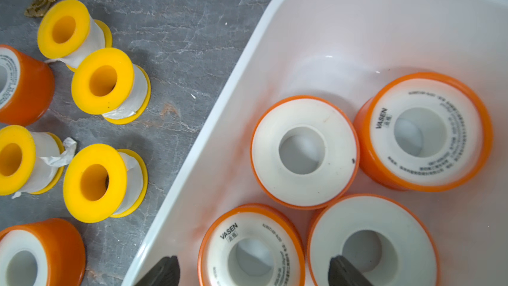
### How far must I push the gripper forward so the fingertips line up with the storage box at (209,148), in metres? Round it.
Approximately 0.03 m.

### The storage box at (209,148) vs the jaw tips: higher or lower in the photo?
In the photo, the storage box at (209,148) appears higher than the jaw tips.

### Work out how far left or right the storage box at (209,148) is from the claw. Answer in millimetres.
Roughly 25 mm to the left for the storage box at (209,148).

